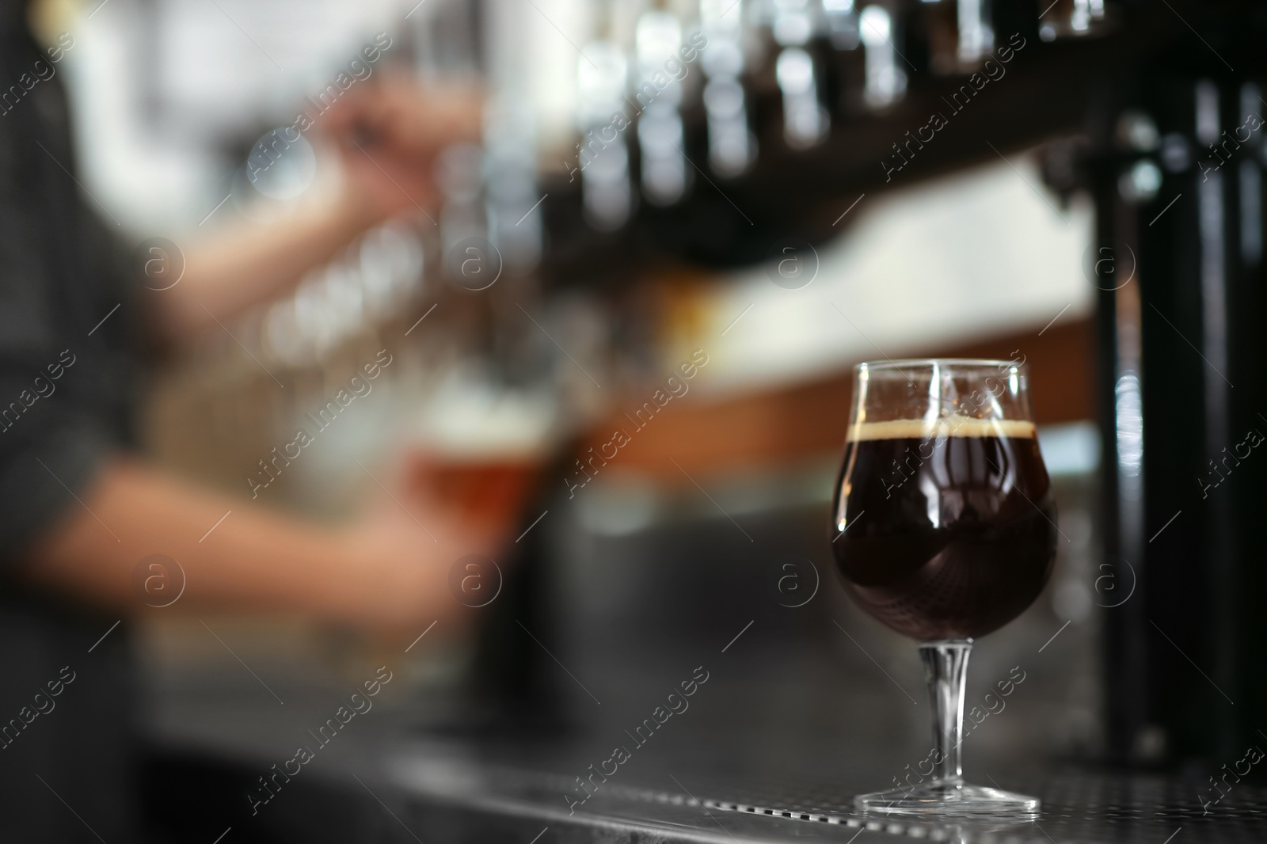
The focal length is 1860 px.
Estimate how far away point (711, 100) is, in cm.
96.8
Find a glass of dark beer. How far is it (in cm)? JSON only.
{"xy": [941, 535], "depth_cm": 67.8}
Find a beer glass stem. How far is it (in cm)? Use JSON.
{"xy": [947, 702], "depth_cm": 68.4}
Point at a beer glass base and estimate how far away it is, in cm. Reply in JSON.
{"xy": [947, 801], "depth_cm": 67.2}
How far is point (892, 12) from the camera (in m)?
0.824
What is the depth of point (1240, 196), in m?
0.776
